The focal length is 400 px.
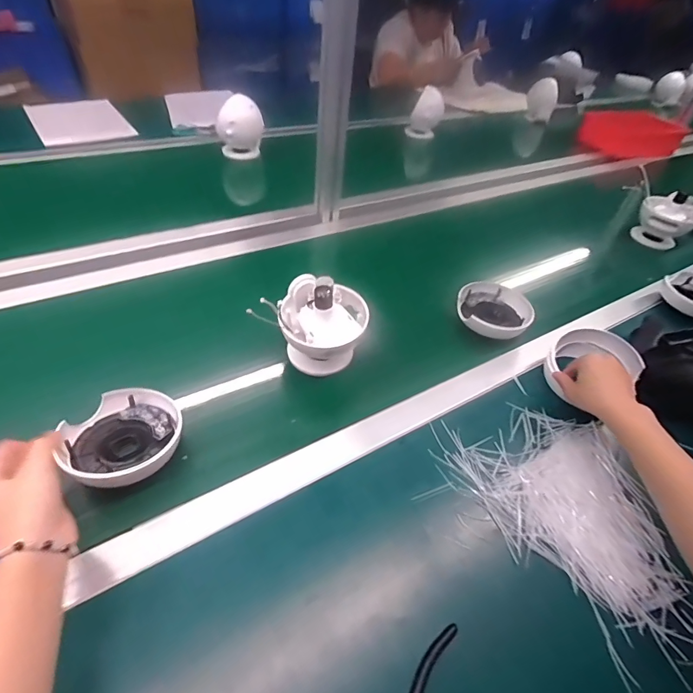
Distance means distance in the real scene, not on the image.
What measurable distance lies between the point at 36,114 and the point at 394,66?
1.31m

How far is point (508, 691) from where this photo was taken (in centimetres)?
33.3

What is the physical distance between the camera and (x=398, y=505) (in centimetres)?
43.2

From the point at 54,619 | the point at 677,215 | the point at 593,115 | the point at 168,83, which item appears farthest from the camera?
the point at 168,83

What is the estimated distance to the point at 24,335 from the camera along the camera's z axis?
3.123 ft

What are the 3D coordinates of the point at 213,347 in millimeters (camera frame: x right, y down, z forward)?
(-406, 4, 1221)

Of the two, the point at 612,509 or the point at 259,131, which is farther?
the point at 259,131

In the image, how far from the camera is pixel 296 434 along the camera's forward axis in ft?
2.42

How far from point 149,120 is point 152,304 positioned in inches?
19.63

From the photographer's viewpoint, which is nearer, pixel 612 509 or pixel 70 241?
pixel 612 509

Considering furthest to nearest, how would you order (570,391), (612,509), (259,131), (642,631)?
(259,131)
(570,391)
(612,509)
(642,631)

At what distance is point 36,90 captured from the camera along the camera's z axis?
197.7cm

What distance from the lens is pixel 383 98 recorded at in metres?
1.78

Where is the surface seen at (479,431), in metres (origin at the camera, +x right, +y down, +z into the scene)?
(0.169, 0.108, 0.511)

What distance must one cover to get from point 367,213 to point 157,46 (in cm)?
160.4

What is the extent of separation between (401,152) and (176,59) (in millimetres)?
1488

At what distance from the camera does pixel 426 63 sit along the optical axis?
1650 mm

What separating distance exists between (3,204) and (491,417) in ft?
3.72

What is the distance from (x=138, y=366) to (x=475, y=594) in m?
1.04

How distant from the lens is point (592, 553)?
0.41 m

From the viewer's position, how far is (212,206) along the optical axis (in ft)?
3.57

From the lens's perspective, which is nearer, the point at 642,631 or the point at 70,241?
the point at 642,631

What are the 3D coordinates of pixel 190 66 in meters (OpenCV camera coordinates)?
(-0.794, -1.424, 2.041)
